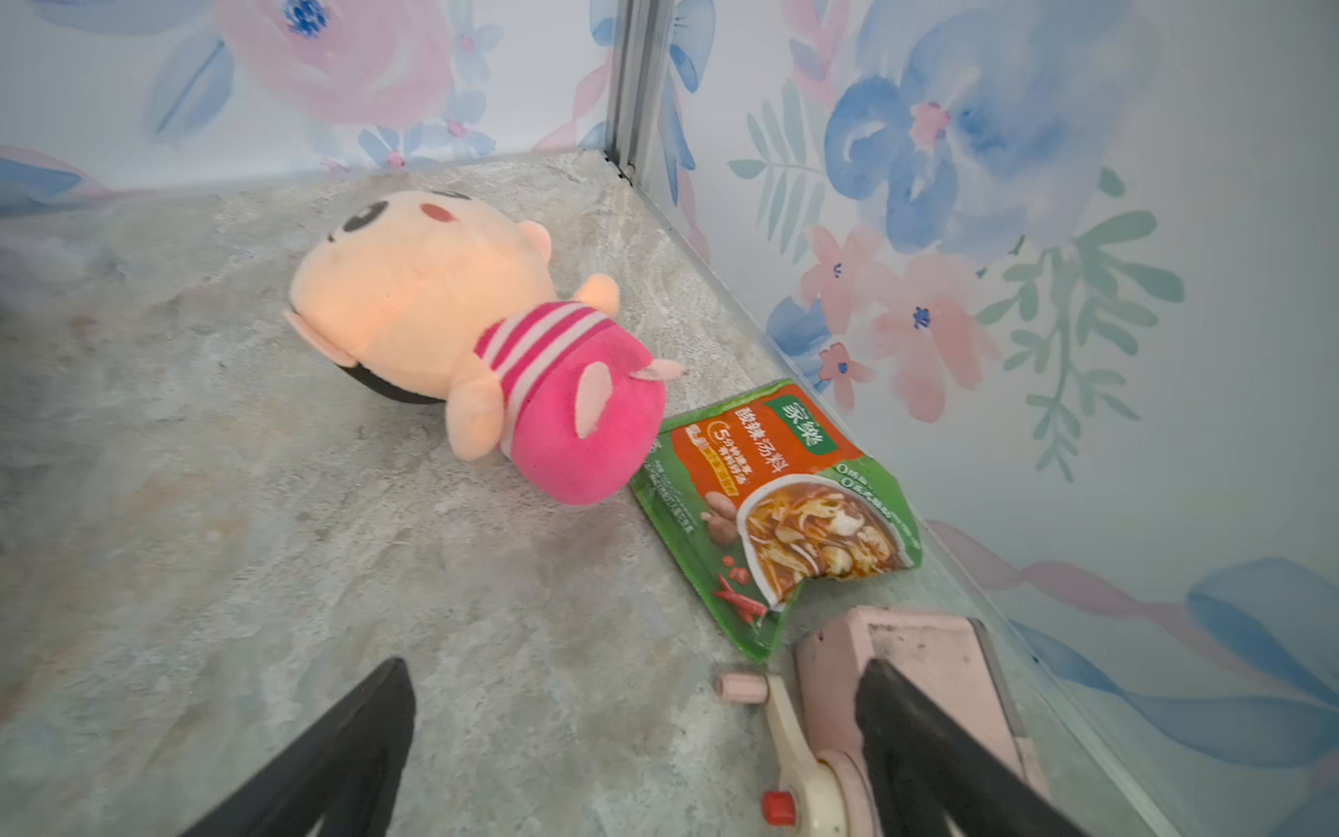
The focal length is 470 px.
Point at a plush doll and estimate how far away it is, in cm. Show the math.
Position in the image: (464, 326)
Endpoints: (343, 224), (649, 453)
Size in the image = sqrt((649 - 343)^2 + (453 - 224)^2) = 382 px
Real size: about 17.0 cm
Distance from the camera = focal length * real size / size in the image = 470 * 17.0 / 382 = 20.9 cm
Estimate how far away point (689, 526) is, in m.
0.240
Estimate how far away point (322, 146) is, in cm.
37.1
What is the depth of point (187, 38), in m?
0.298
